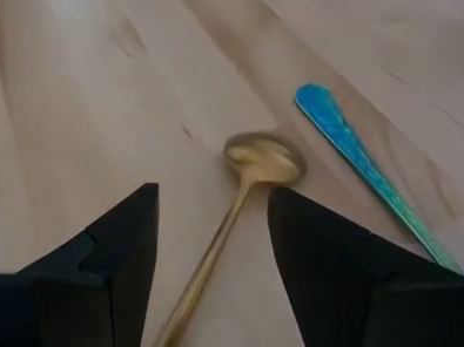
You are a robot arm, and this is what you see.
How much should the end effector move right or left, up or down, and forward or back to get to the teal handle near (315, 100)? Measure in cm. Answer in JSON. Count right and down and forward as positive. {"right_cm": 6.1, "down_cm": -0.4, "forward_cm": 10.9}
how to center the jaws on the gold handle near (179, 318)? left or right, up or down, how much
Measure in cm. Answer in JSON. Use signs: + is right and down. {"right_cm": -1.3, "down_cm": 6.3}
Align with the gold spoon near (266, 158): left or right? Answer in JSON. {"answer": "right"}
